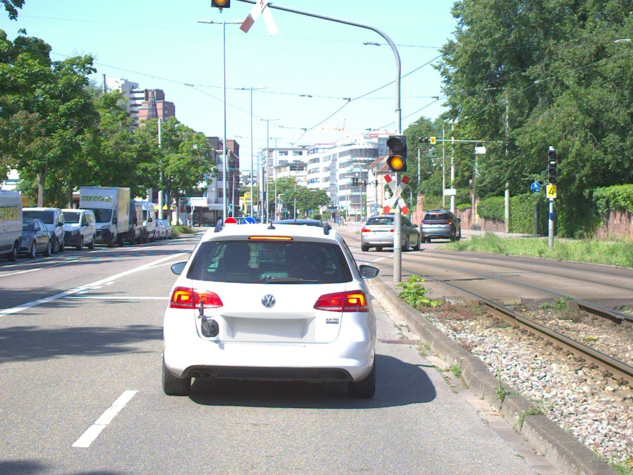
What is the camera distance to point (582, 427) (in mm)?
10045

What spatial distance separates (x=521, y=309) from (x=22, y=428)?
11.9 meters

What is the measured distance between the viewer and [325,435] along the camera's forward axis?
9834mm

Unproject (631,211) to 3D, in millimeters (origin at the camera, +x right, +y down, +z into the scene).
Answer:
(14205, -1179, 63923)

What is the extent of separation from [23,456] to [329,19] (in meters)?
21.6

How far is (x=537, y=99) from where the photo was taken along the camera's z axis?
72.4 m

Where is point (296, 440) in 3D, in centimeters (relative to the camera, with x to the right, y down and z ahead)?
(-13, 136, 952)

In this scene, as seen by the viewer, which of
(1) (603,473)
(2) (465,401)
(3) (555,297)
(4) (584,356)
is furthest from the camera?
(3) (555,297)

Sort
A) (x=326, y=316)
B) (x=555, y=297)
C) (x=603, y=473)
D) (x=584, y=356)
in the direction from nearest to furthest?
1. (x=603, y=473)
2. (x=326, y=316)
3. (x=584, y=356)
4. (x=555, y=297)

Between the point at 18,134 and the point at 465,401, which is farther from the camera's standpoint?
the point at 18,134

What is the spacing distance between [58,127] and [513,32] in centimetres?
2292

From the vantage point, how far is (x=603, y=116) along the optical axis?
6661 cm

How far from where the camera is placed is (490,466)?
875cm

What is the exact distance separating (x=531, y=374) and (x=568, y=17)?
58.7 m

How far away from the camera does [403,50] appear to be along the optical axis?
28.9 meters

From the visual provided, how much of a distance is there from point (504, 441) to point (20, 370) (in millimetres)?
5664

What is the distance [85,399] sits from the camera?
1146 centimetres

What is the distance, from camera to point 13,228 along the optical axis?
47135 mm

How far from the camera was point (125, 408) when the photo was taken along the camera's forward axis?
36.1 feet

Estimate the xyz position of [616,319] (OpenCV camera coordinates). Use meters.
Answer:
(4.33, 1.17, 20.48)

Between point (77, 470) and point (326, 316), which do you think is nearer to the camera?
point (77, 470)

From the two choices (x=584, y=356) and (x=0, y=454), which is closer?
(x=0, y=454)

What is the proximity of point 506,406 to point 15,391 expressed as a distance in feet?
13.5
